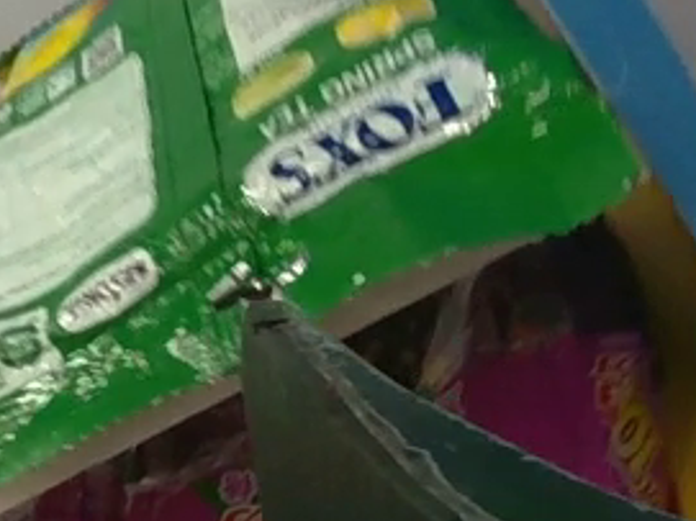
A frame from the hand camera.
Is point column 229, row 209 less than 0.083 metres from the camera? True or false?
False.
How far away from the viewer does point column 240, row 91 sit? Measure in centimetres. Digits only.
21.8
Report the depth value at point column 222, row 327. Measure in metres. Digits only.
0.193
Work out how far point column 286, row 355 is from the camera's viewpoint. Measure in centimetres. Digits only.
12.6
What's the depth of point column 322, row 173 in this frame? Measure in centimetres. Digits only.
19.5
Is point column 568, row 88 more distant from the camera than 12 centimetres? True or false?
True.
